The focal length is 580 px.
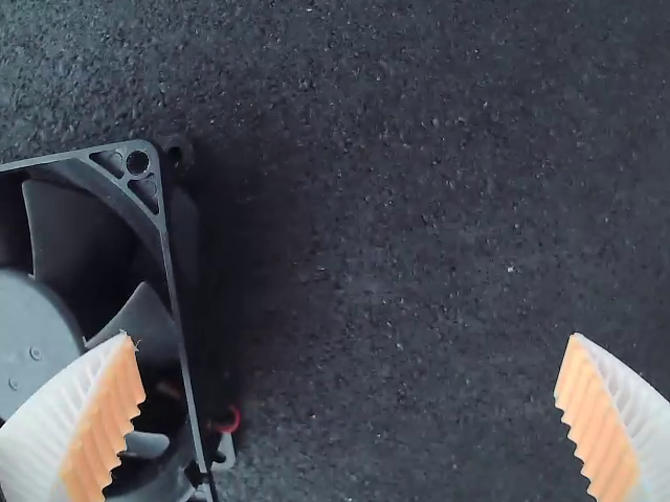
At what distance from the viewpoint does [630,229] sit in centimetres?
14.3

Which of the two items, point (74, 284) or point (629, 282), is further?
point (629, 282)

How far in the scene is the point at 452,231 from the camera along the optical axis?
143 mm

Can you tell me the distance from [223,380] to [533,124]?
10.7 centimetres

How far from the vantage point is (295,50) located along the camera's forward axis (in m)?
0.133

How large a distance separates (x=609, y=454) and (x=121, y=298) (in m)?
0.109

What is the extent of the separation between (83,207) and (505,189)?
3.99 inches

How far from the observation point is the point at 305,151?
0.139 meters

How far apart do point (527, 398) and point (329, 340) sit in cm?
5.9

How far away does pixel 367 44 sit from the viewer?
0.133m

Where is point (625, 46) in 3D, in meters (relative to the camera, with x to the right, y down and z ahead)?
(0.078, -0.060, 0.131)

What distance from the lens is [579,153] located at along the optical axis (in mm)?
138

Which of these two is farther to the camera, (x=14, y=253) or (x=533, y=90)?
(x=533, y=90)

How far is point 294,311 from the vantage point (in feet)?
0.485

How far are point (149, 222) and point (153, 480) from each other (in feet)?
0.210

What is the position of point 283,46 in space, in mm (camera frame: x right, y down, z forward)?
(-15, -54, 133)

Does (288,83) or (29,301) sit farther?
(288,83)

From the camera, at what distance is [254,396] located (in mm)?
153

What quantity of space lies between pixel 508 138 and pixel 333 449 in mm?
98

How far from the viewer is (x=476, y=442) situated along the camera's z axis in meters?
0.157

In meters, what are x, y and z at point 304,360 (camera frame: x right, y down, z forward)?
(-0.010, 0.026, 0.151)
